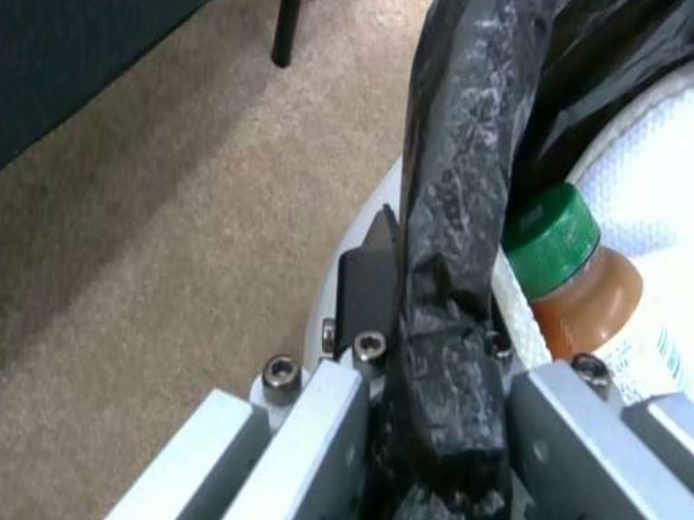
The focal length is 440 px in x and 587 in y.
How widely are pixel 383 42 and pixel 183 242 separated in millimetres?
367

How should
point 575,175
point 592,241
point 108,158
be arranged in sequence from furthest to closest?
1. point 108,158
2. point 575,175
3. point 592,241

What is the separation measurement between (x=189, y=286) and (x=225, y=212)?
73mm

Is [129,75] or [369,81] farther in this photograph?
[369,81]

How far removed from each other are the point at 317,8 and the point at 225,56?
154mm

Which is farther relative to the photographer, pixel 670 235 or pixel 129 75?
pixel 129 75

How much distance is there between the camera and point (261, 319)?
44.8 centimetres

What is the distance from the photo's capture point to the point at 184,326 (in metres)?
0.422

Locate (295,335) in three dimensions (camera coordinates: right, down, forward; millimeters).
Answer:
(-52, 57, 455)

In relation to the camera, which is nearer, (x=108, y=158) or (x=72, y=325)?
(x=72, y=325)

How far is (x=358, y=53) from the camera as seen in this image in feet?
2.029

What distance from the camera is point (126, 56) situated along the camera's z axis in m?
0.276

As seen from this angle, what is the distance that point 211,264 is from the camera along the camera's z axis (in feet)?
1.478

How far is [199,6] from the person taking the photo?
31.4 cm

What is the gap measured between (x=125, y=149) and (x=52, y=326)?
0.150 metres

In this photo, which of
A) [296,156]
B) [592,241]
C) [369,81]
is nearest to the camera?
[592,241]

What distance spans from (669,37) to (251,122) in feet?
1.425

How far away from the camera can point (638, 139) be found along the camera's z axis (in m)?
0.182

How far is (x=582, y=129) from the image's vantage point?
0.604ft

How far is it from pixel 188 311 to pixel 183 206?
8.7cm

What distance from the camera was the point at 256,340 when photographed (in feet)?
1.441

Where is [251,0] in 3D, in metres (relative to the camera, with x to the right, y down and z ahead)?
(-0.128, -0.261, 0.588)

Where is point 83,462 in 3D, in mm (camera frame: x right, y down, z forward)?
(-210, 121, 363)
